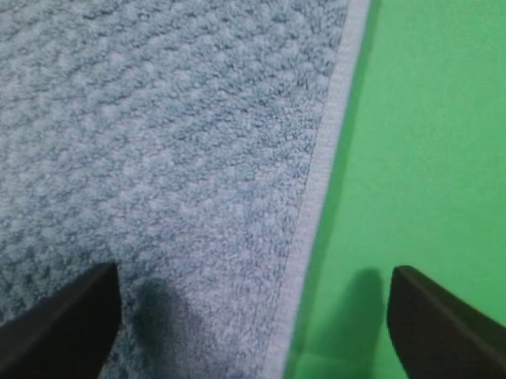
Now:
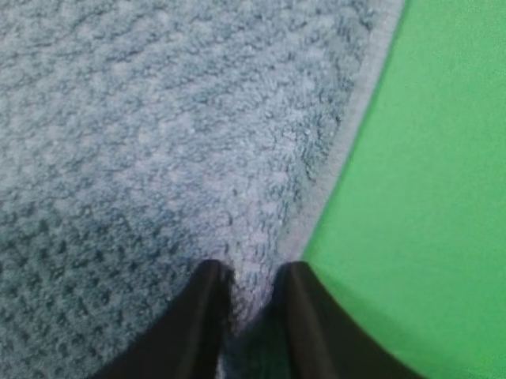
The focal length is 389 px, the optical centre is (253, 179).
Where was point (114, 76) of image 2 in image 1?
[103, 117]
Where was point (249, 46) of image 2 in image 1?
[222, 92]
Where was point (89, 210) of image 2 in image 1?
[75, 237]
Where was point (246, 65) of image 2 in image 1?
[220, 108]
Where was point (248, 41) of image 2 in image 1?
[222, 87]
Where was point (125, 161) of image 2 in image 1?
[110, 191]
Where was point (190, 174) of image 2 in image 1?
[168, 201]
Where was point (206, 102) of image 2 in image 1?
[184, 139]
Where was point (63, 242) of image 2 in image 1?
[48, 267]
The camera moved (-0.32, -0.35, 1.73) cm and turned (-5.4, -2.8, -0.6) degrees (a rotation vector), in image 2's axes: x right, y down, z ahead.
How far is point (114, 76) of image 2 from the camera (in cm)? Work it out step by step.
In image 1: (103, 117)
Lens distortion: small
With the camera's turn undone = (103, 117) rotated by (5.4, 2.8, 0.6) degrees = (123, 79)
Shift in x = 123 - 114 = 9 px, too small to triangulate
Depth by eye ≈ 12.2 cm
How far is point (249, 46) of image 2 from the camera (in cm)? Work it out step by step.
In image 1: (222, 92)
Lens distortion: small
With the camera's turn undone = (222, 92) rotated by (5.4, 2.8, 0.6) degrees = (242, 53)
Shift in x = 242 - 249 = -7 px, too small to triangulate
Depth by eye ≈ 11.9 cm
